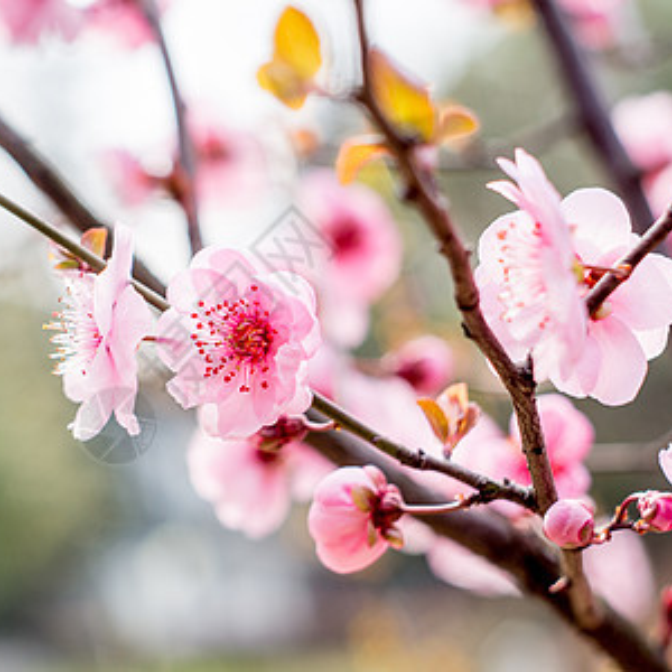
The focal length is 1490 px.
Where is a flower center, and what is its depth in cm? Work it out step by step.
Pixel: (236, 341)
Edge pixels: (222, 301), (249, 390)
Size in pixels = √((249 − 222)² + (390 − 301)²) = 93 px
Real size ≈ 1.2 cm
Depth = focal length × real size / size in pixels = 1490 × 1.2 / 93 = 19.2 cm
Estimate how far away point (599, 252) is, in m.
0.174
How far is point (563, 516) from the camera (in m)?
0.162
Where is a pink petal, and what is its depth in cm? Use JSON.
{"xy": [652, 294], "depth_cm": 17.2}
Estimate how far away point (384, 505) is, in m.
0.188
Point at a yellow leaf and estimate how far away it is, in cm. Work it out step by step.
Pixel: (402, 97)
Edge pixels: (370, 50), (431, 140)
Size in pixels = √((431 − 370)² + (140 − 50)²) = 109 px
Real size ≈ 1.5 cm
Depth = focal length × real size / size in pixels = 1490 × 1.5 / 109 = 20.5 cm
